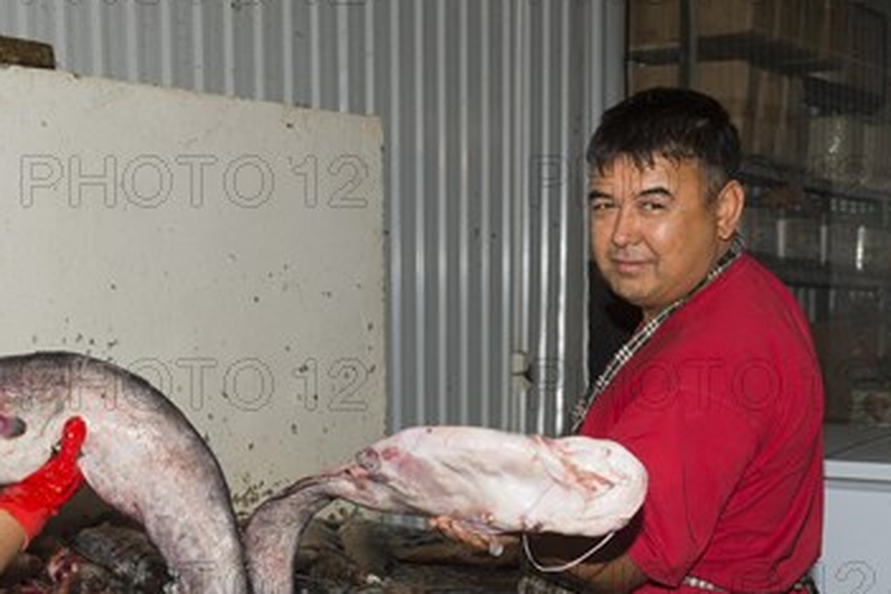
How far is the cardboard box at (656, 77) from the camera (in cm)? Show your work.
Opposite edges: (627, 79), (679, 79)
Physical span ≈ 25.4 cm
Span in pixels = 679 - 627 = 52 px
Focal length ≈ 1290 px
Depth = focal length × physical span / span in pixels = 1290 × 25.4 / 52 = 630.1 cm
